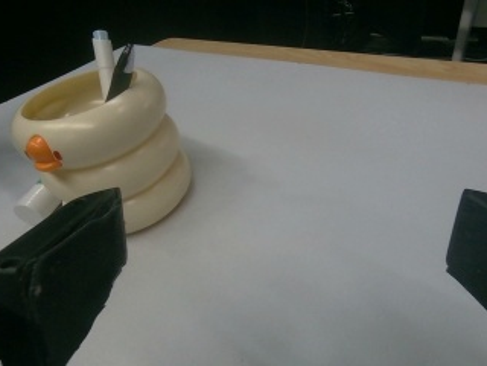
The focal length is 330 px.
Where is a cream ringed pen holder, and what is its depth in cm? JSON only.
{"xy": [99, 145], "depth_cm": 19.5}
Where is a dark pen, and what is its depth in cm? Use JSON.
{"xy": [120, 78], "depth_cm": 20.2}
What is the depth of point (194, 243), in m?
0.234
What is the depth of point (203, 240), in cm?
23.5
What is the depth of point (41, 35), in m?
0.621
